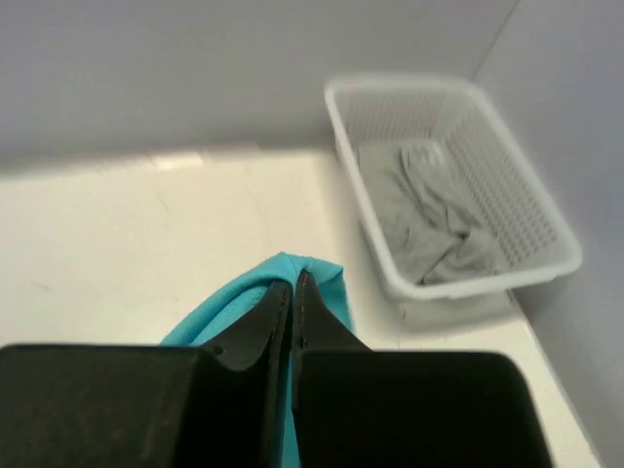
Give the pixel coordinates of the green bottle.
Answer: Not in this picture.
How far do you reckon the turquoise t-shirt at (292, 268) is from point (144, 316)? (Unit: inches) Digits only.
Answer: 14.4
Range to point (307, 84)? (Unit: inches) Digits only.
Answer: 21.6
what depth is point (437, 327) at
(Unit: inches) Digits only.
Answer: 19.5
